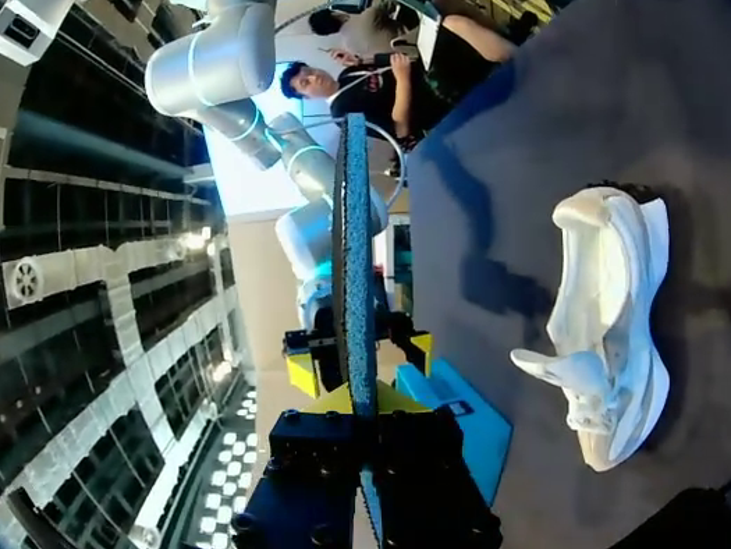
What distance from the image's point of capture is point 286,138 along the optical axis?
50.6cm

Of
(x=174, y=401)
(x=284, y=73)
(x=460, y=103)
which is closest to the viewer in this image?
(x=460, y=103)

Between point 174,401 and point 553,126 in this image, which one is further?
point 174,401

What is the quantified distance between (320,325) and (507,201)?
0.368m

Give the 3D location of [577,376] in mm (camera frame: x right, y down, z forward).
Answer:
(150, 74, 161)

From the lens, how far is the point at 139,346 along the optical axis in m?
3.894

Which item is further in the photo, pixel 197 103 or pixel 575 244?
pixel 197 103

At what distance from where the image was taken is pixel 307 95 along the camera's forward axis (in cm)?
125.2

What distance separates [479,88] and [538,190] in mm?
261

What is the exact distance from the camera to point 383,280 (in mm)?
1895

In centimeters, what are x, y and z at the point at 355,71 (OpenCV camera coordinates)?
(-5.2, -102.9, 124.2)

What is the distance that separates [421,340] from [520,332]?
0.288m

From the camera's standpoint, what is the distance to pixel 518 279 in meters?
0.439

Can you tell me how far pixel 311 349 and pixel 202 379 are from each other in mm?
6934

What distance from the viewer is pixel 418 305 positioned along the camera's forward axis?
1028 millimetres

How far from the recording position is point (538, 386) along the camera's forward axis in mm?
381

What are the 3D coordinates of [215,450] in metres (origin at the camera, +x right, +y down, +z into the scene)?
(-3.239, 3.809, 4.911)

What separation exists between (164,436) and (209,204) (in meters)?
5.227

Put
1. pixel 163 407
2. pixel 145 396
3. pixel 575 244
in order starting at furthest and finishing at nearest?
pixel 163 407 → pixel 145 396 → pixel 575 244

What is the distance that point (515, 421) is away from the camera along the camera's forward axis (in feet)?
1.419

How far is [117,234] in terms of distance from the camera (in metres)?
3.632

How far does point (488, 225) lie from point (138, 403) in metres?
5.567

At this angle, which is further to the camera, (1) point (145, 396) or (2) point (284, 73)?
(1) point (145, 396)
